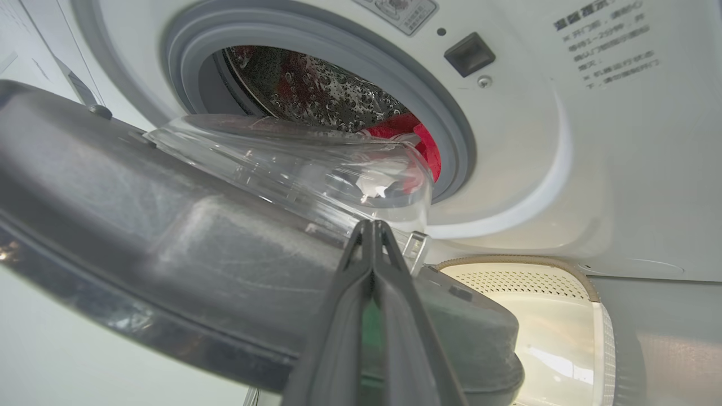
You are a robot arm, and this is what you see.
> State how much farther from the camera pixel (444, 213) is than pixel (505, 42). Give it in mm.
approximately 214 millimetres
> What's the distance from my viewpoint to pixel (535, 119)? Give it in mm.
approximately 165 millimetres
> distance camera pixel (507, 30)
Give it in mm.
approximately 123 millimetres
